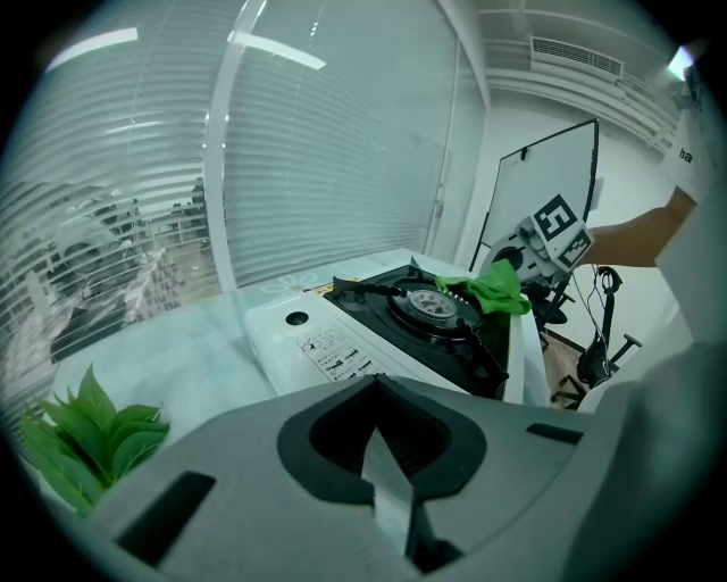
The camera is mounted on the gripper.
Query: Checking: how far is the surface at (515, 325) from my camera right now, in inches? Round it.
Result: 8 inches
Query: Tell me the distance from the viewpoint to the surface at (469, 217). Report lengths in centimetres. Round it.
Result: 172 centimetres
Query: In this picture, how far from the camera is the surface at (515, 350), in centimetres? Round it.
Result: 15 centimetres
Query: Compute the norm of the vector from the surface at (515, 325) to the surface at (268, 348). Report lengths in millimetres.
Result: 300 millimetres
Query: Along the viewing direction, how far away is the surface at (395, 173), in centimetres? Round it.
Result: 61 centimetres
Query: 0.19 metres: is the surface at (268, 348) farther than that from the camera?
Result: No
